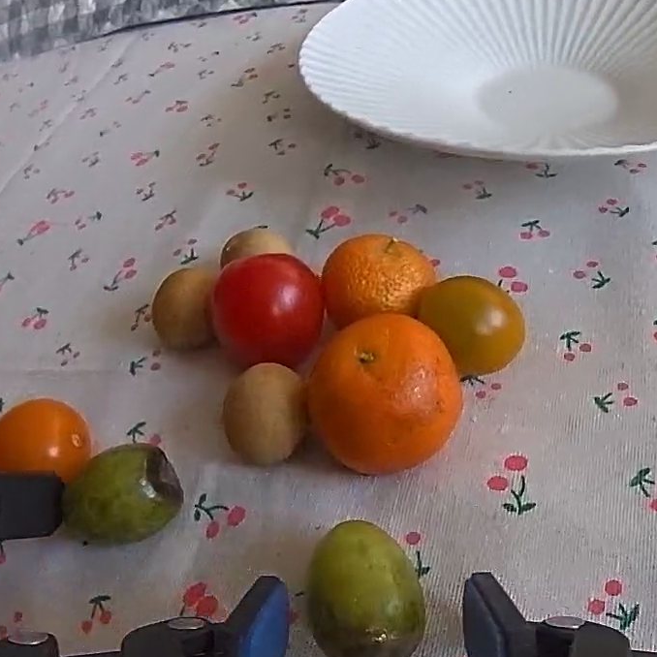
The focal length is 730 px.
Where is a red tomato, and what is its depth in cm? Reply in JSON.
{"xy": [268, 301], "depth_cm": 21.6}
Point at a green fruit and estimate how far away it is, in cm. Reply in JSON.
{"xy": [365, 603], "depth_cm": 16.0}
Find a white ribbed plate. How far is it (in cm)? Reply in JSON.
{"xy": [516, 56], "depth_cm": 33.0}
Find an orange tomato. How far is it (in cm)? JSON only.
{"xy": [42, 436], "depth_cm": 20.4}
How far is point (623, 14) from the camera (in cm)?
31.9
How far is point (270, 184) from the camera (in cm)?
29.9
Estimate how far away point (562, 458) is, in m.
0.20
